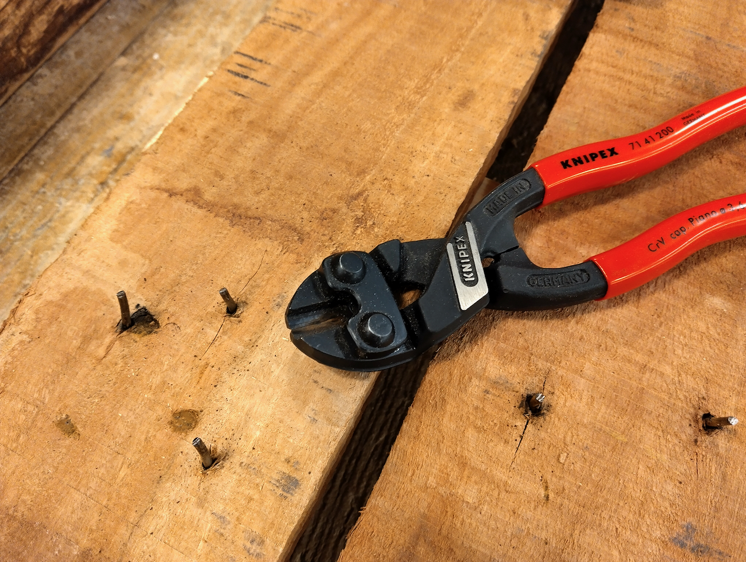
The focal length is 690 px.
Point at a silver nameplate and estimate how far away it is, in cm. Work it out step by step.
Position in the image: (467, 269)
Opposite edges: (466, 223), (471, 306)
Apparent size = √((471 - 466)² + (306 - 223)²) = 83 px
Physical size ≈ 2.4 cm
Depth = focal length × physical size / apparent size = 690 × 2.4 / 83 = 20.0 cm
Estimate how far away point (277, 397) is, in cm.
19.6
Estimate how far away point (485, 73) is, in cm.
24.8
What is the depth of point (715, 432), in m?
0.20
